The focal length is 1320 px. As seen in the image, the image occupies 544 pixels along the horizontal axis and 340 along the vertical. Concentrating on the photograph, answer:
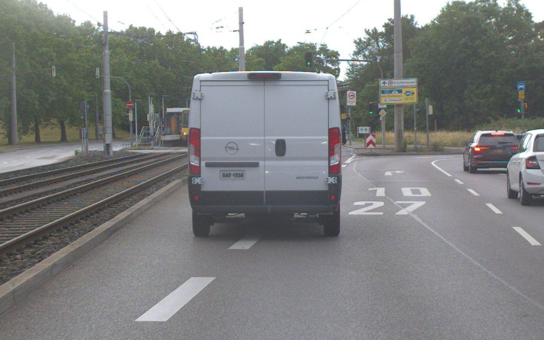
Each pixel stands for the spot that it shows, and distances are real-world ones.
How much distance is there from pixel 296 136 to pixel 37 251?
12.1ft

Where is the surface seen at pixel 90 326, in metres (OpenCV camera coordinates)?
(-1.30, 1.11, 9.51)

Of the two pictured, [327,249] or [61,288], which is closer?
[61,288]

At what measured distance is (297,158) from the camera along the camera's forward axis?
1664cm

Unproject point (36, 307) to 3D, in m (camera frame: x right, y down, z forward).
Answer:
(-1.85, 1.07, 10.45)

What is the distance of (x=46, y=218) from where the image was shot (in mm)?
21522

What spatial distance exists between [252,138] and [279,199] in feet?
2.75

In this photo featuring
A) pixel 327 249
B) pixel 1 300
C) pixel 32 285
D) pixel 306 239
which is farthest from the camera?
pixel 306 239

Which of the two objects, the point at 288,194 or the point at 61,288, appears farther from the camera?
the point at 288,194

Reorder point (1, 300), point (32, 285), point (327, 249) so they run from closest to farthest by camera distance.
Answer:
1. point (1, 300)
2. point (32, 285)
3. point (327, 249)

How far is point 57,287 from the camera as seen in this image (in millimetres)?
11893

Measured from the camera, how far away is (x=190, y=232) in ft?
56.6

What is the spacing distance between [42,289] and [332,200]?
5.79 meters

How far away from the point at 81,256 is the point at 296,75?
3.90 m

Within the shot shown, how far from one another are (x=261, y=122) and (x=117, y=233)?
2.36 meters

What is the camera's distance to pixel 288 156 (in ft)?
54.6

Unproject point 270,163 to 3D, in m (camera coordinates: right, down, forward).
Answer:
(-0.02, -0.08, 16.65)

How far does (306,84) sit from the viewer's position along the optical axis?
16.6 metres

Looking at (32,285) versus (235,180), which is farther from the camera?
(235,180)

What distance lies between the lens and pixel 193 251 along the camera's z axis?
15.0 metres

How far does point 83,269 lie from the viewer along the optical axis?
42.9 ft

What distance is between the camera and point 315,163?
16635 millimetres

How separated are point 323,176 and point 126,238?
8.50 ft
